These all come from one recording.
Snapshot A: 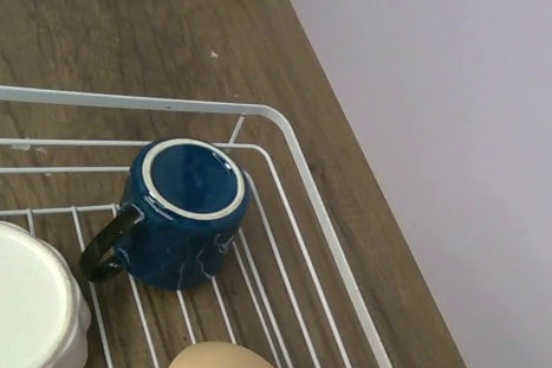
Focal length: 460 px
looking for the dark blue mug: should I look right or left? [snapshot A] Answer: Left
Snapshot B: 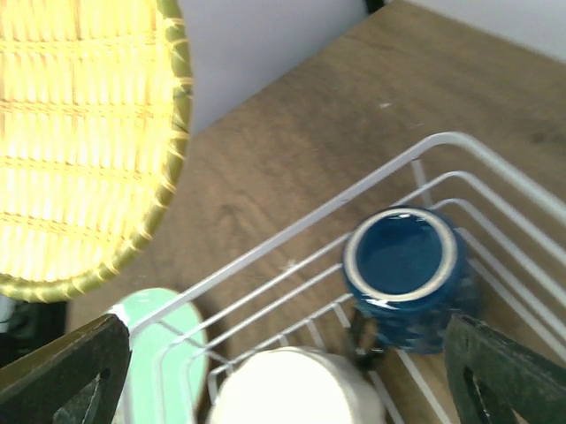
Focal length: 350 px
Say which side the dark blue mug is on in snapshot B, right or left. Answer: Right
